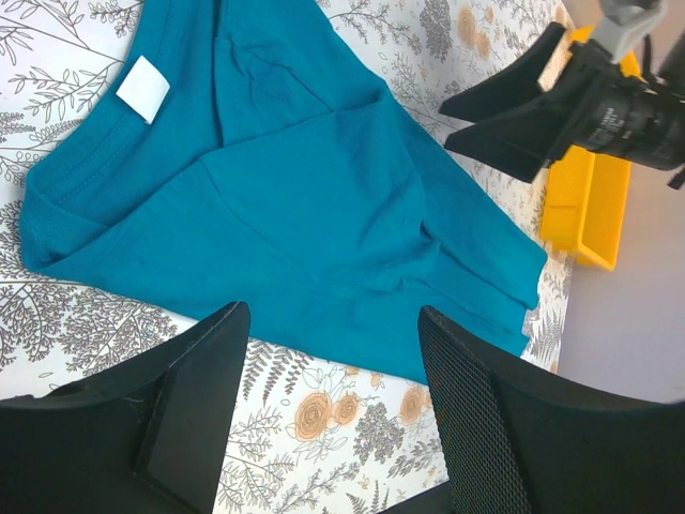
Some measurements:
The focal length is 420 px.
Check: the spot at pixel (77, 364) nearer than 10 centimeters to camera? no
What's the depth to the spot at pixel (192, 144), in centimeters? 24.2 centimeters
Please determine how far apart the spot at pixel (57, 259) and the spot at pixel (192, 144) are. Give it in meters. 0.094 meters
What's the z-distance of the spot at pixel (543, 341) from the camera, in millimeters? 725 millimeters
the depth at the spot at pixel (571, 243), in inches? 24.3 inches
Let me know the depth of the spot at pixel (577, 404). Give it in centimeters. 6.2 centimeters
